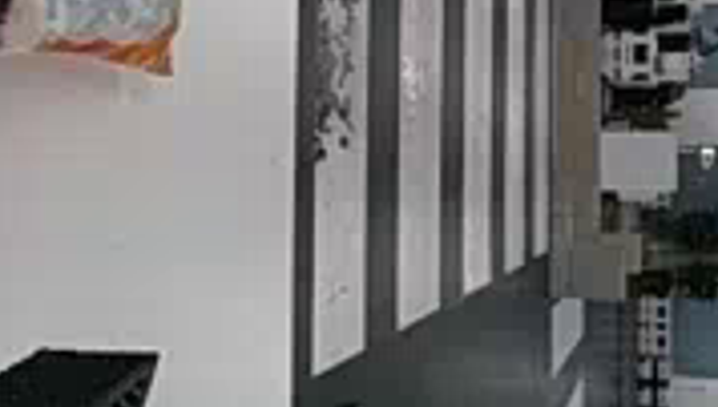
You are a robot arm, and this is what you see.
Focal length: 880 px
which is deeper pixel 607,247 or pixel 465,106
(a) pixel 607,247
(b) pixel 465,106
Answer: a
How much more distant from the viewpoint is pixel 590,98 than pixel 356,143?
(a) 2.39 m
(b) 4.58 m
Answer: b
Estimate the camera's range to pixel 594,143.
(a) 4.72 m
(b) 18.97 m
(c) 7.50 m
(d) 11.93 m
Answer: c
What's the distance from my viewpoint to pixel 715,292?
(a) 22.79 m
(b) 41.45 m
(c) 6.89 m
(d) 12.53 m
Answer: d
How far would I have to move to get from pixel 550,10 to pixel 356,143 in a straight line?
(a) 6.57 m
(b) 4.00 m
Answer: b
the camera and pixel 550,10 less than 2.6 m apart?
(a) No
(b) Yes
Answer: a
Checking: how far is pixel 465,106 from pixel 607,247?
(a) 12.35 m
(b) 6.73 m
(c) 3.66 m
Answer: c
